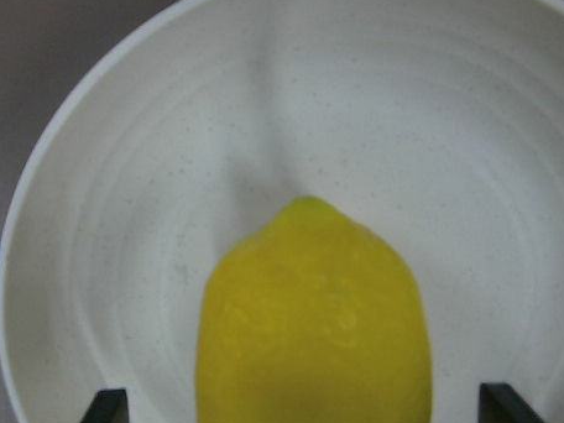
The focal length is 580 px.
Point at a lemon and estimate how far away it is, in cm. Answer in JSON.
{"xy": [313, 370], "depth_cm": 11.9}
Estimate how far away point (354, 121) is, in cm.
16.6
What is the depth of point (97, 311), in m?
0.18
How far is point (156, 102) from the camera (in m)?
0.16
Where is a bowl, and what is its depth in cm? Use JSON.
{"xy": [429, 93], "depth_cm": 16.3}
